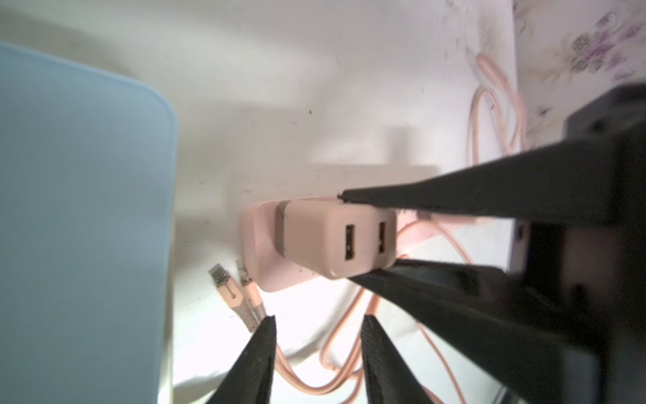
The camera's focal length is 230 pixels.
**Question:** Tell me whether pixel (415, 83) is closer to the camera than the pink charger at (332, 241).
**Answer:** No

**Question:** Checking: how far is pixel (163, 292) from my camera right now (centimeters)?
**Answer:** 8.4 centimeters

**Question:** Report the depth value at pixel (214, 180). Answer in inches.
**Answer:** 4.9 inches

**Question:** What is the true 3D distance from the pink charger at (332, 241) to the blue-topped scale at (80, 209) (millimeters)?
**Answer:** 80 millimeters

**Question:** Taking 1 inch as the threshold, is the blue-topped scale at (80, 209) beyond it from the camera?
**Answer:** Yes

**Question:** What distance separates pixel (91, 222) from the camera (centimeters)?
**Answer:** 7.2 centimeters

